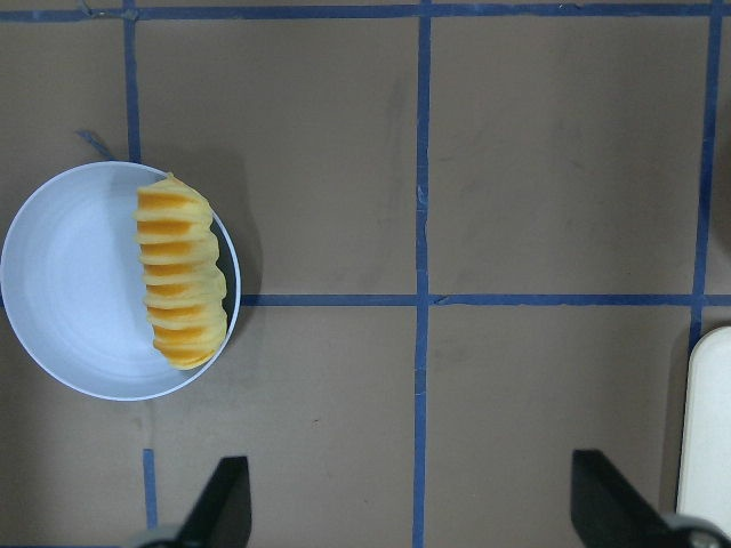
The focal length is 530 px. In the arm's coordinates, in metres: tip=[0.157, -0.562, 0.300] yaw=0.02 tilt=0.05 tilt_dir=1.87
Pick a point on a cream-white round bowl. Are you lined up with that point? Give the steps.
Cream-white round bowl: at (72, 284)
Where the gripper would land: (388, 318)
Offset right in the image ≈ -0.274 m
Offset up in the image ≈ 0.037 m
Image right, in the arm's axes = (cos(yaw), sin(yaw)) = (cos(0.02), sin(0.02)) = (1.000, 0.020)
Image up, in the arm's axes = (-sin(yaw), cos(yaw)) = (-0.020, 1.000)
Move = offset right × image right + offset up × image up = -0.274 × (1.000, 0.020) + 0.037 × (-0.020, 1.000) = (-0.275, 0.032) m
Target = tip + move = (0.157, -0.562) + (-0.275, 0.032) = (-0.118, -0.530) m
Distance to move = √((-0.275)² + 0.032²) = 0.277 m
Lined up (within 0.02 m)? 0.277 ≥ 0.02, so no
